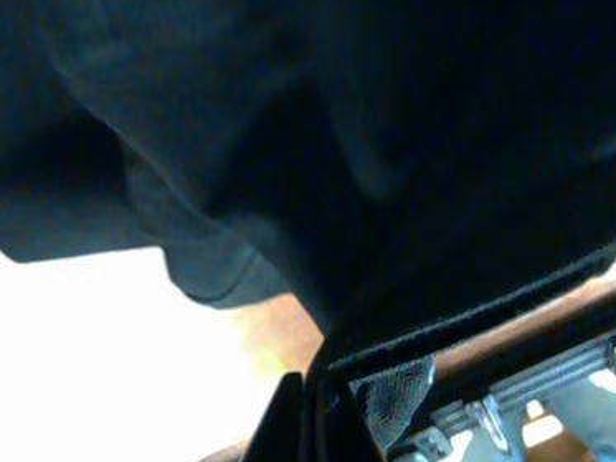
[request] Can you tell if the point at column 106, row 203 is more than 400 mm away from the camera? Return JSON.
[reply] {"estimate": false}
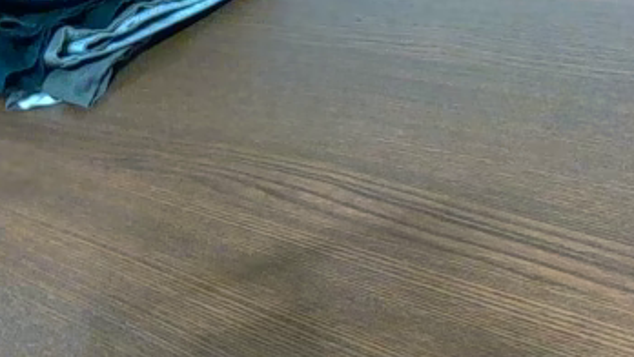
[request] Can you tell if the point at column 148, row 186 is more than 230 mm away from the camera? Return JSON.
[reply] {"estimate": true}
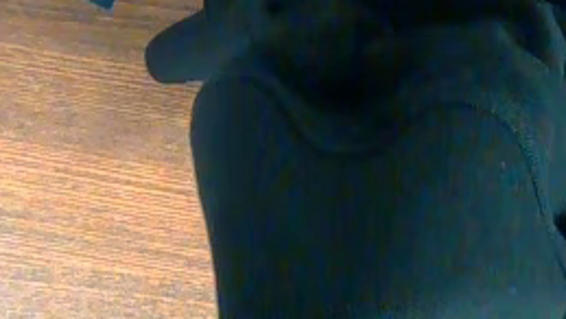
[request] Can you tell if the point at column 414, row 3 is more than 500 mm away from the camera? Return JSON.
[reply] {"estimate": false}
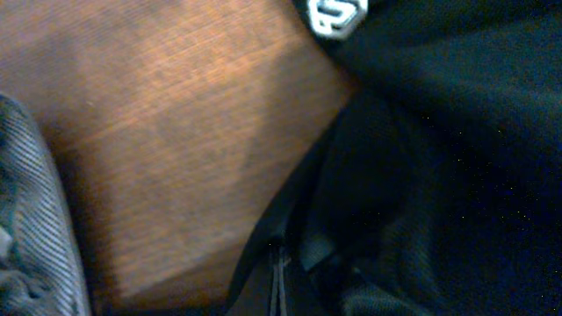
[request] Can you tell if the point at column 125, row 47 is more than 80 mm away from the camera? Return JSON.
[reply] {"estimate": true}
